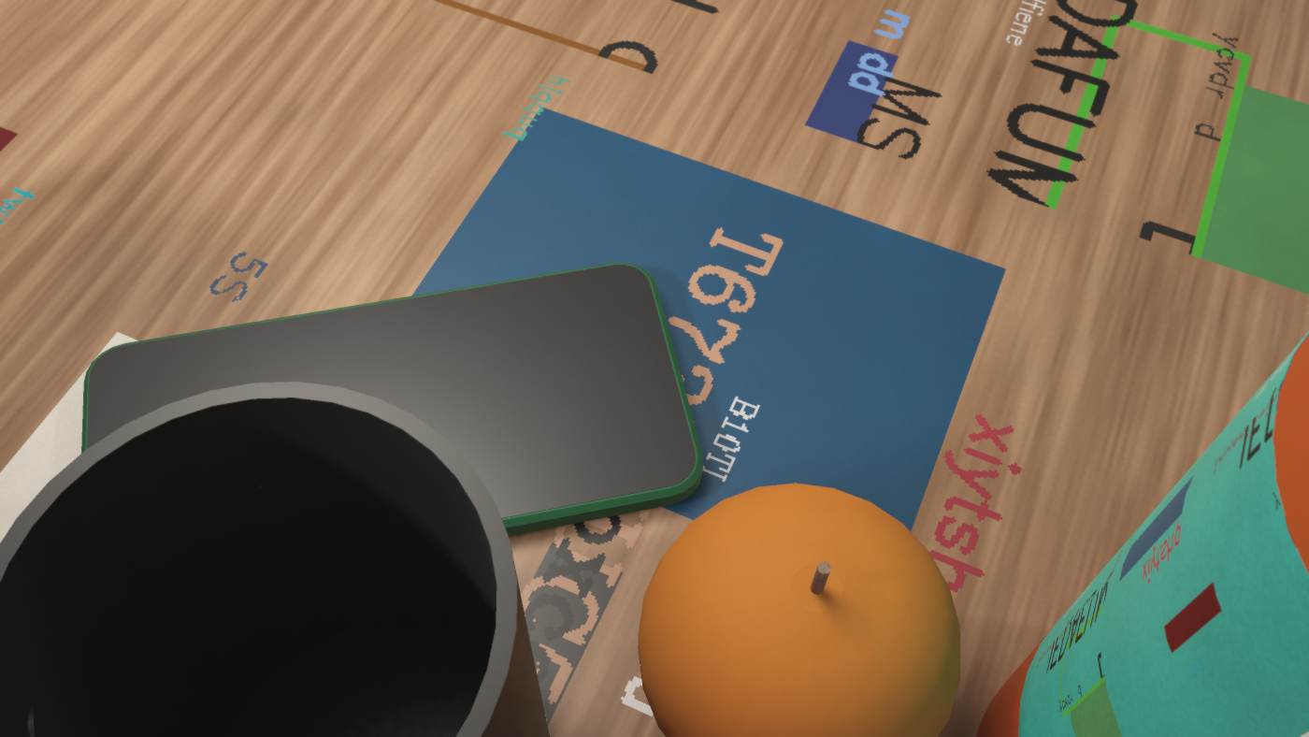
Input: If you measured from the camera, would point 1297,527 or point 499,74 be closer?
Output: Point 1297,527.
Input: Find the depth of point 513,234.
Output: Roughly 0.349 m.
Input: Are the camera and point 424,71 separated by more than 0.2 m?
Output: Yep.
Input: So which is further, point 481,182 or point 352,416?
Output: Point 481,182.
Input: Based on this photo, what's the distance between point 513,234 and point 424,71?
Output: Roughly 0.073 m.
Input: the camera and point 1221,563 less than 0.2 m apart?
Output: Yep.
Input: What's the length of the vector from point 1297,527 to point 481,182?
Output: Roughly 0.266 m.
